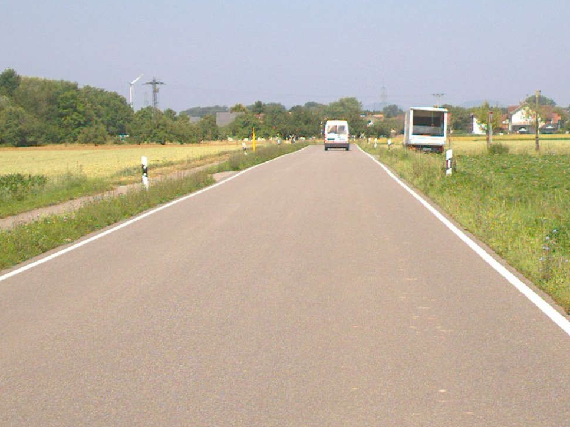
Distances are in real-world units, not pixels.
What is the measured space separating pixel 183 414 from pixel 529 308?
6.84 m

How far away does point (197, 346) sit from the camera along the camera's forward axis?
1425 centimetres

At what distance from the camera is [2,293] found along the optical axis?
2041cm

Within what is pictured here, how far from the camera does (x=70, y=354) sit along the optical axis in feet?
46.1

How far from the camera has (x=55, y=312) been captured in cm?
1762

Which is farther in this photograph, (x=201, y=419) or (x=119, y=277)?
(x=119, y=277)

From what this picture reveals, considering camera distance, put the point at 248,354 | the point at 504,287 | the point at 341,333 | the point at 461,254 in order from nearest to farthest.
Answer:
the point at 248,354 → the point at 341,333 → the point at 504,287 → the point at 461,254

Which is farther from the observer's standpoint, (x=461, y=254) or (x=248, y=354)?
(x=461, y=254)

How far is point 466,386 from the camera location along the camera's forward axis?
1186 centimetres

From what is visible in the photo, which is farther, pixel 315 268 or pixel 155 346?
pixel 315 268

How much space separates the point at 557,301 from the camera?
697 inches

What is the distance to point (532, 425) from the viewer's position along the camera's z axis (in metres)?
10.5

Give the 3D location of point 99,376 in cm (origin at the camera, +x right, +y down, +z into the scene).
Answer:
(-116, 101, 1274)

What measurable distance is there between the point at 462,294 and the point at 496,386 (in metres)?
6.58

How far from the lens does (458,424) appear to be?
10496mm

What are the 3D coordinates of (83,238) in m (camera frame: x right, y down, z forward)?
(-2.97, 0.36, 29.94)

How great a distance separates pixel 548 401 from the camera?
11.2m

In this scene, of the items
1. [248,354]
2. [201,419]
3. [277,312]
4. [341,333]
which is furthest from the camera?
[277,312]

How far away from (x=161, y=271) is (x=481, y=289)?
4623 mm

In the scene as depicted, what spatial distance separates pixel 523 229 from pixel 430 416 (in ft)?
54.5

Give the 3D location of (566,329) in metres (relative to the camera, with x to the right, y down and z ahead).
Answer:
(2.12, 0.87, 15.23)

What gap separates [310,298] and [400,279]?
2.47m

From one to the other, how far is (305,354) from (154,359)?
994mm
